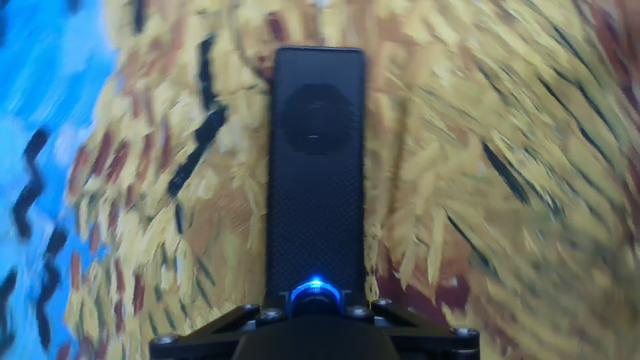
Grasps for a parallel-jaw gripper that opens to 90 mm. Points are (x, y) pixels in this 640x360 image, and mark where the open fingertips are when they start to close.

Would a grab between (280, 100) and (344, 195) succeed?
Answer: No

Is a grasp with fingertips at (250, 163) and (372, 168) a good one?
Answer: Yes

